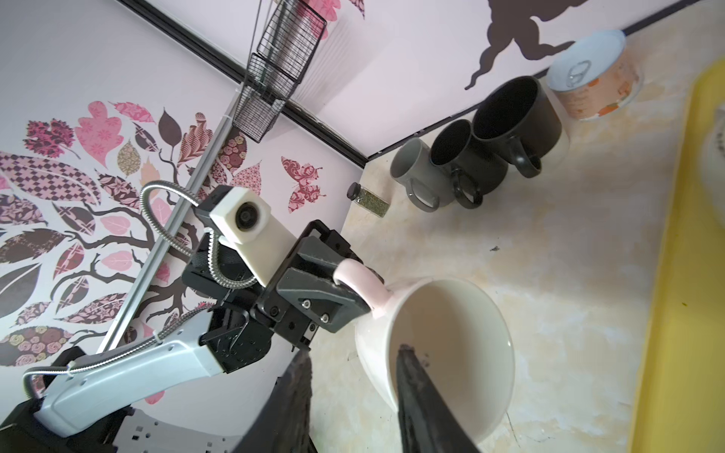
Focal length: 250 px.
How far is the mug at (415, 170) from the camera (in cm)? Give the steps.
Actual span ≈ 12.8 cm
Endpoints: (401, 148), (438, 207)
Span in the image = √((438 - 401)² + (207 - 148)²) = 70 px
Depth = focal length × actual span / span in the image = 250 × 12.8 / 70 = 45.7 cm
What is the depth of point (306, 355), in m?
0.089
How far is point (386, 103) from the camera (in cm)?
68.9
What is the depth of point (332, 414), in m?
0.505
